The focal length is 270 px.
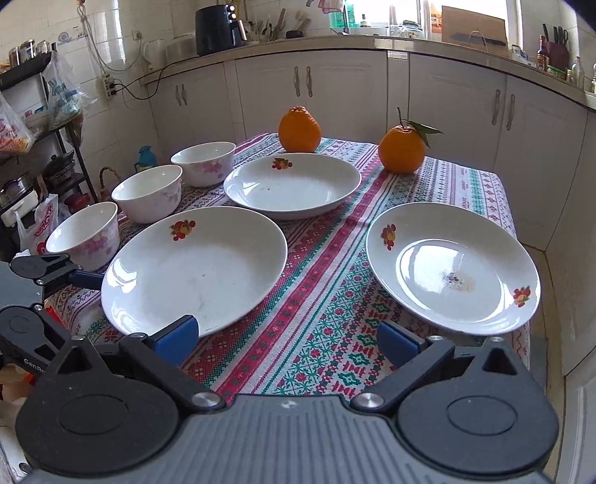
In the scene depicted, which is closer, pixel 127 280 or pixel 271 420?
pixel 271 420

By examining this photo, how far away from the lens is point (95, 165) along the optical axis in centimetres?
135.4

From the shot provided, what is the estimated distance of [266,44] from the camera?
0.941m

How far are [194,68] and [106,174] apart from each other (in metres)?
0.806

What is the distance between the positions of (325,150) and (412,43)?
0.659 metres

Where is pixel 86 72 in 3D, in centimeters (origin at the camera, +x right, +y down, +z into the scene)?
(-121.9, -110.9, 105.4)

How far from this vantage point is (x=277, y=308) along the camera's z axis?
22.5 centimetres

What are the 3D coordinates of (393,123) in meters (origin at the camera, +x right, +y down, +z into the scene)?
(0.413, -0.517, 0.944)

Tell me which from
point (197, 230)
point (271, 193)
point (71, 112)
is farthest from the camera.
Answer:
point (71, 112)

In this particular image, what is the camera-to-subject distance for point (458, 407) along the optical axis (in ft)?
0.154

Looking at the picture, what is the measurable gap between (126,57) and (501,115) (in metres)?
2.046

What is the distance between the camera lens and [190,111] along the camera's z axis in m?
1.421

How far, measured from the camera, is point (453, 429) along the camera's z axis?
0.135 feet

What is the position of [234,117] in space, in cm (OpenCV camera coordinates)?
(-28.6, -72.7, 131.7)

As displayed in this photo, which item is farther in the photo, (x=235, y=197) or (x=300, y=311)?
(x=235, y=197)

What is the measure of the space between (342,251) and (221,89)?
4.436 feet

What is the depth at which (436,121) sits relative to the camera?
846mm

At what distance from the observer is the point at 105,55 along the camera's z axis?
110.1cm

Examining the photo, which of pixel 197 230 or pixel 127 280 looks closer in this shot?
pixel 127 280

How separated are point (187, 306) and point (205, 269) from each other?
0.155 ft

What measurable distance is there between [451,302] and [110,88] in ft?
6.315

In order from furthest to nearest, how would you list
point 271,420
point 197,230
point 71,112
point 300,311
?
point 71,112 → point 197,230 → point 300,311 → point 271,420

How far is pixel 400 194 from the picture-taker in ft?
1.192
